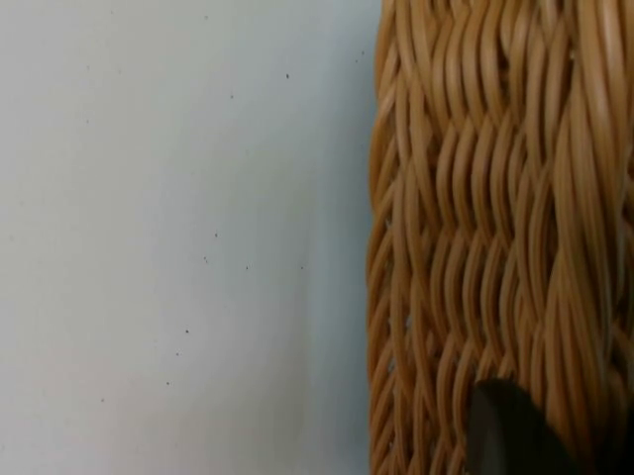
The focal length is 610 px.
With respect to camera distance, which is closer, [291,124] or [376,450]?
[376,450]

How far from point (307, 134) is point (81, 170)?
3.49 inches

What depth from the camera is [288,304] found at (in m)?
0.242

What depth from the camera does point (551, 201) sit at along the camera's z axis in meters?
0.109

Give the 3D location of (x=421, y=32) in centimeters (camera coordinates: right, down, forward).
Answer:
(2.2, -4.8, 13.6)

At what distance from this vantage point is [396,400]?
0.160 m

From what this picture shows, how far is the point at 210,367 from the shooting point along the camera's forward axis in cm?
22.0

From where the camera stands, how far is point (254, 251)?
227 millimetres

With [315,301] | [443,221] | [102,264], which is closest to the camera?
[443,221]

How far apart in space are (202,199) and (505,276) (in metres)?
0.118

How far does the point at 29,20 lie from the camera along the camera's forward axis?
162mm

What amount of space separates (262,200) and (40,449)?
0.108 meters

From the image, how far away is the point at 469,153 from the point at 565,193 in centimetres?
3.3

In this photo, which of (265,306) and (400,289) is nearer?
(400,289)

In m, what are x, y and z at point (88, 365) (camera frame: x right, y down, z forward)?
(-0.071, 0.036, 0.187)

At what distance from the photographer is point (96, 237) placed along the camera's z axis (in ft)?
0.603

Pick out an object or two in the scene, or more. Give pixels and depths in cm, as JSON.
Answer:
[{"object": "woven wall", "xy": [475, 246], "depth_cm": 13.2}]

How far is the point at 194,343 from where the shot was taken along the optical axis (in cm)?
21.4
